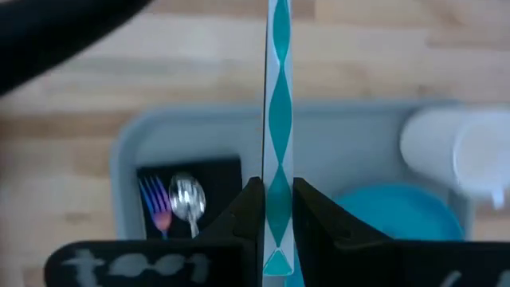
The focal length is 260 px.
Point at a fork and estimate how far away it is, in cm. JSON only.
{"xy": [156, 198], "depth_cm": 30.5}
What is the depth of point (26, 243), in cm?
30.3
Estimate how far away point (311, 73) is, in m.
0.312
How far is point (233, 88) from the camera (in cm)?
30.3
